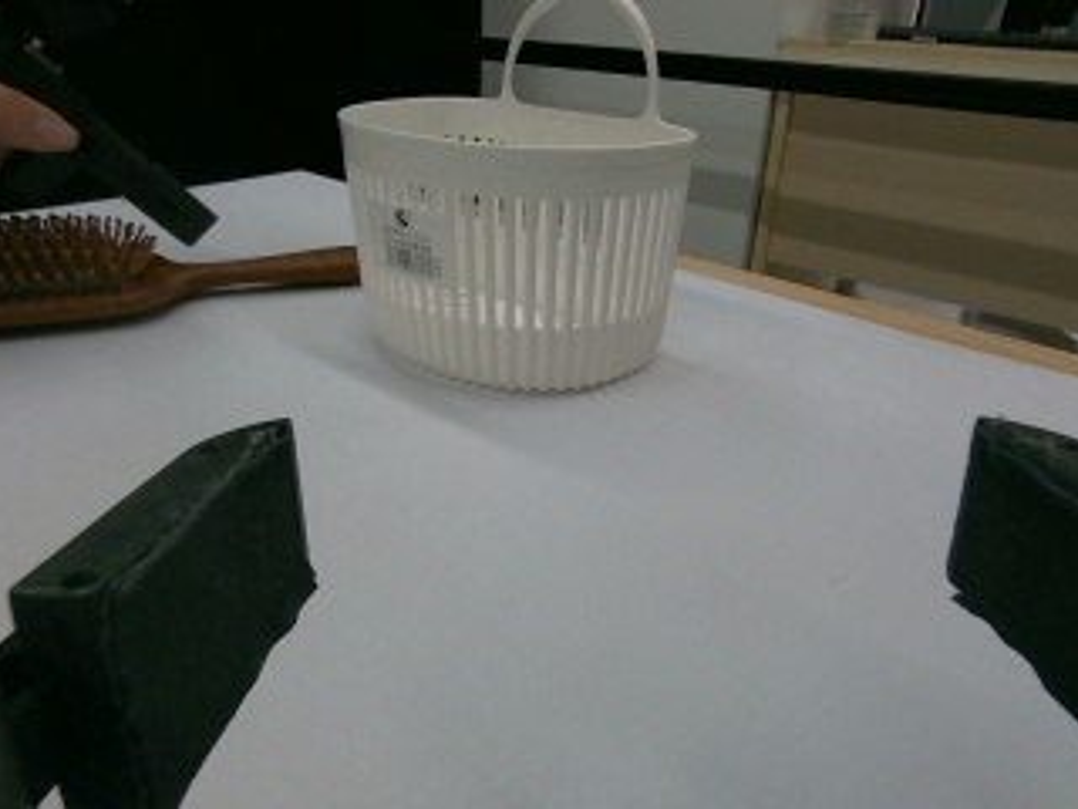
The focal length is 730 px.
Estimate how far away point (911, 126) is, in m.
1.26
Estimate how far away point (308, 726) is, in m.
0.17
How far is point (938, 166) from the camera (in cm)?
126.6
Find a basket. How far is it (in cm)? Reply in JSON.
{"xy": [527, 237], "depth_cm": 27.6}
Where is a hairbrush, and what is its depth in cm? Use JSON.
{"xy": [25, 274], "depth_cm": 34.4}
